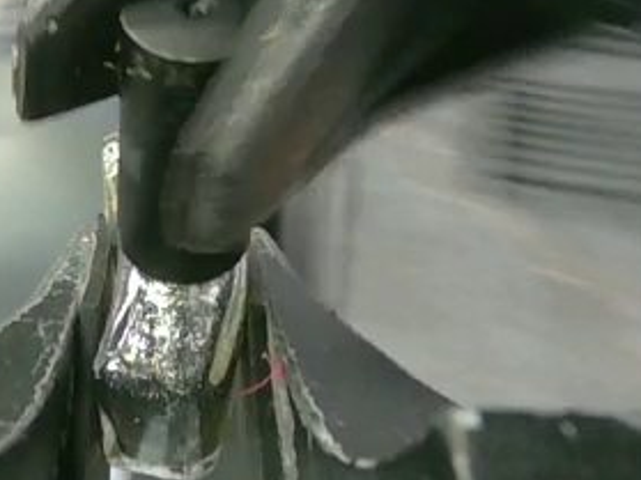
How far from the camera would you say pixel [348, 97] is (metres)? Somewhere near 0.090 metres.
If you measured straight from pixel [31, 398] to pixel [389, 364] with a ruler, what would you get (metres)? Approximately 0.033 metres.
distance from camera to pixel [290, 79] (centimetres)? 7.8 centimetres, roughly.
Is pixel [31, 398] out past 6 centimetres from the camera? Yes.
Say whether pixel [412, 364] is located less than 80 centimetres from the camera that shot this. Yes.
